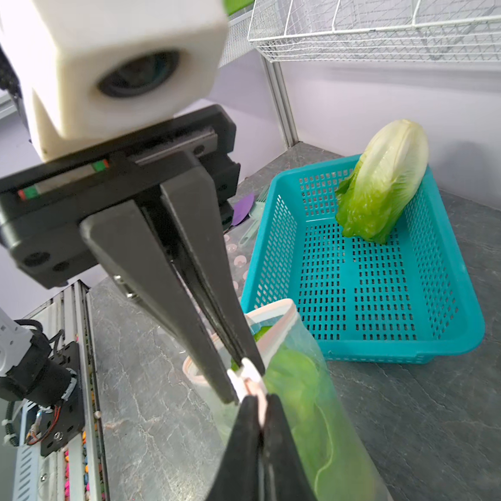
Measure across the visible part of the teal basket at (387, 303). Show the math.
Actual size ≈ 26.2 cm
Opposite edges: (253, 254), (463, 262)
Size in the image = √((463 - 253)² + (262 - 254)²) = 210 px
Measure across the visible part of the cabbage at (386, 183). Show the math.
Actual size ≈ 9.6 cm
Opposite edges: (356, 165), (411, 198)
Size in the image = √((411 - 356)² + (198 - 165)²) = 64 px
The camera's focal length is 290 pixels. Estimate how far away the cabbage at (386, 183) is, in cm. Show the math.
Depth = focal length · actual size / size in the image = 290 · 9.6 / 64 = 43.5 cm
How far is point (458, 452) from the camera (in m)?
0.30
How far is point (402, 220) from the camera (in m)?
0.51
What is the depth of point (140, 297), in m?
0.11
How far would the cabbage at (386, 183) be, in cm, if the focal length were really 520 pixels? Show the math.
Depth = focal length · actual size / size in the image = 520 · 9.6 / 64 = 78.0 cm
